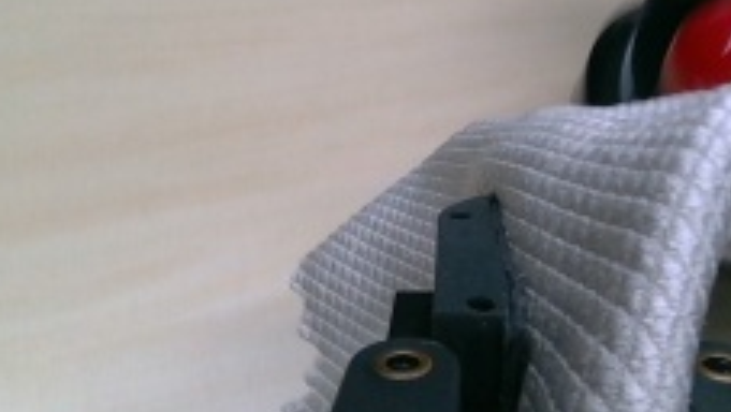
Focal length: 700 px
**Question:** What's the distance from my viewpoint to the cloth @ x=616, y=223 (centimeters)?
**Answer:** 8.1 centimeters

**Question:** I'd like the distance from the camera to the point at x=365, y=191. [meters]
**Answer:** 0.298 meters

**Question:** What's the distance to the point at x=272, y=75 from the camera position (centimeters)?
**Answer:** 34.6 centimeters

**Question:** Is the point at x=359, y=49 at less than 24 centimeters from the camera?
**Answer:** no

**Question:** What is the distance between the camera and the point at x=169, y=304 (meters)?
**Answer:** 0.254 meters

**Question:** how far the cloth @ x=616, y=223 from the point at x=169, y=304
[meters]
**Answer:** 0.201 meters

